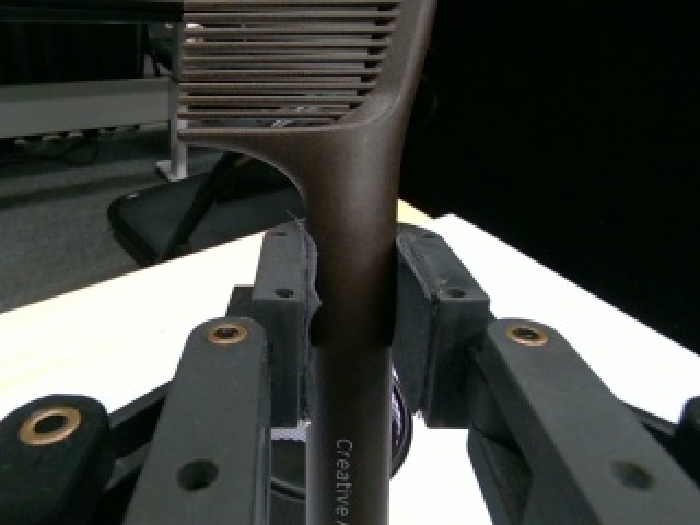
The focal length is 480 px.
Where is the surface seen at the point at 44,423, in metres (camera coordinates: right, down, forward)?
(-0.039, 0.021, 0.057)

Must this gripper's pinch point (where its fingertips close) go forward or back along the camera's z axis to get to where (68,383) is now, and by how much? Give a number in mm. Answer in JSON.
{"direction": "forward", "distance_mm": 184}

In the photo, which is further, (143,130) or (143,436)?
(143,130)

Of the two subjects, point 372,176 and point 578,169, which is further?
point 578,169

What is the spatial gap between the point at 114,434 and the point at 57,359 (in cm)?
32.0

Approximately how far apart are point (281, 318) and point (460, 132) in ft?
4.580

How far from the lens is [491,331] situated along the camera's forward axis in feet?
0.246

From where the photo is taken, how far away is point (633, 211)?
106.1cm

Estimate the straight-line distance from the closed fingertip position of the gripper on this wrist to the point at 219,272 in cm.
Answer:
35.3

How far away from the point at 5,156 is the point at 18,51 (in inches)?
16.96

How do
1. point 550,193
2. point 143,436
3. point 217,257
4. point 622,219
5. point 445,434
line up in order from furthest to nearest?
point 550,193 → point 622,219 → point 217,257 → point 445,434 → point 143,436

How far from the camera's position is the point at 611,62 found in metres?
1.043

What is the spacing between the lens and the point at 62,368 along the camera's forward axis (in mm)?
312

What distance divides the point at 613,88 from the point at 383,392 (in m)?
1.164

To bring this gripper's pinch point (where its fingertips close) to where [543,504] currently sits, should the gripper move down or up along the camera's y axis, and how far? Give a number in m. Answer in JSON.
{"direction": "down", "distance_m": 0.021}

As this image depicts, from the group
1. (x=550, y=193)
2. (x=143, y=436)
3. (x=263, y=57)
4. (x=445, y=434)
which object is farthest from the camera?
(x=550, y=193)

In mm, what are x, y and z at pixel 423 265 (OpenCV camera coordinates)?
(13, 1, 90)

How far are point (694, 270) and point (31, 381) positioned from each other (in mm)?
1136

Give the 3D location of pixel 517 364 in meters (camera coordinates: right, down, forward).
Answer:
(0.023, 0.014, 0.068)

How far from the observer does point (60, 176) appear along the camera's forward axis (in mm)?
1623

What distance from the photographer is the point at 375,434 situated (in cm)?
10.3

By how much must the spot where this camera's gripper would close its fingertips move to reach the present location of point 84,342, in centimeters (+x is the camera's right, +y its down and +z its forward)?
(-20.3, 5.4, 23.0)

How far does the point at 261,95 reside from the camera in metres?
0.092

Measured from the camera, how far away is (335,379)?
0.099 meters

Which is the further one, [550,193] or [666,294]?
[550,193]

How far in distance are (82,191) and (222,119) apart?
5.760 ft

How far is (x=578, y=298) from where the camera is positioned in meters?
0.519
